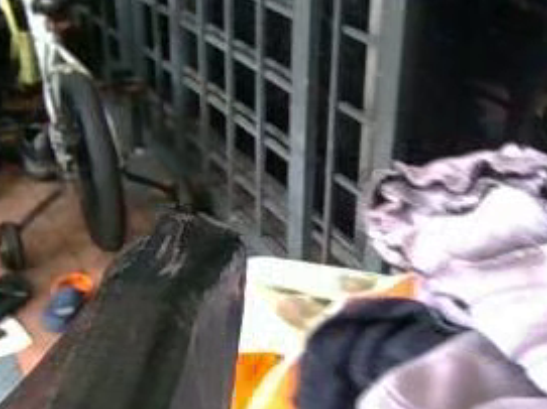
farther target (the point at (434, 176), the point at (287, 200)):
The point at (287, 200)
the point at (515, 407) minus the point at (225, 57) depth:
-133.5 centimetres
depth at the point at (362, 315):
32.7 centimetres
